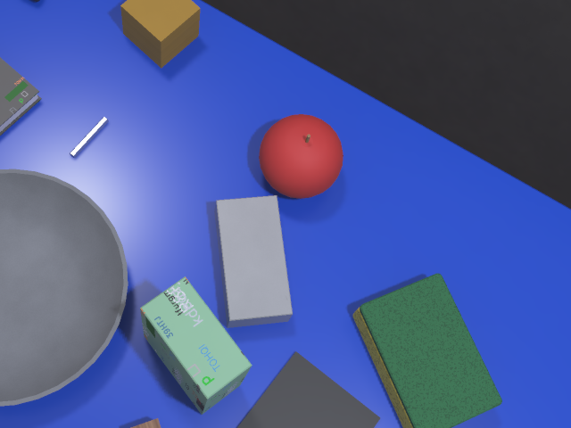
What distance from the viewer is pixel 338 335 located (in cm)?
65.5

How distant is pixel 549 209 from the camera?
27.95 inches

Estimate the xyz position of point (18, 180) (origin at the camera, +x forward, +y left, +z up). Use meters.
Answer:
(0.635, 0.192, 0.024)

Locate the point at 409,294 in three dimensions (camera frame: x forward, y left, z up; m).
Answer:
(0.640, -0.091, -0.059)

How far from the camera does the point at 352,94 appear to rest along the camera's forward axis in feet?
2.36

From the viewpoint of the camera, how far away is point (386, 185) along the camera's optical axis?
0.70 metres

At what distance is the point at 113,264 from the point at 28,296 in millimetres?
66

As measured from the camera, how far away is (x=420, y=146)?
713 millimetres

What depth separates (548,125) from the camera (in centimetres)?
111.7

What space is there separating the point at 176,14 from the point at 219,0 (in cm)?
61.6

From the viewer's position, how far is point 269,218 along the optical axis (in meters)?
0.65

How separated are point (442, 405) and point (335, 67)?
73.3cm

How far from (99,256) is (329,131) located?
191mm

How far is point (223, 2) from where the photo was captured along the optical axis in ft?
4.16

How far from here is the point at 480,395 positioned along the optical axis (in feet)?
2.04

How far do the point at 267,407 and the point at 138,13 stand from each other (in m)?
0.31

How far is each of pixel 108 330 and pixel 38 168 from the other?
0.475 feet

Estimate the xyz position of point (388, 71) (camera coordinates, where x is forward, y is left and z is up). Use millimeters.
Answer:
(1201, -141, 195)
